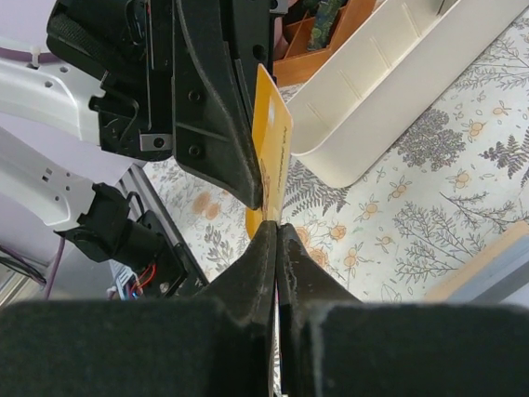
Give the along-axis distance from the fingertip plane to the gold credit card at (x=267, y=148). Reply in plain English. Ignoring sideways offset, the gold credit card at (x=267, y=148) is ahead of the fingertips along the gripper's axis by 25mm.
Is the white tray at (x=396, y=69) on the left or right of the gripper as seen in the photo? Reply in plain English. With the gripper as reference, the white tray at (x=396, y=69) sits to the right.
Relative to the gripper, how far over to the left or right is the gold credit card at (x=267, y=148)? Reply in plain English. Laterally, the gold credit card at (x=267, y=148) lies away from the gripper tips by 4mm to the left.
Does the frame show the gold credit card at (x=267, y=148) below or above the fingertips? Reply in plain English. The gold credit card at (x=267, y=148) appears above the fingertips in the frame.
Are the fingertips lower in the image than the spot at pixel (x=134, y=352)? No.
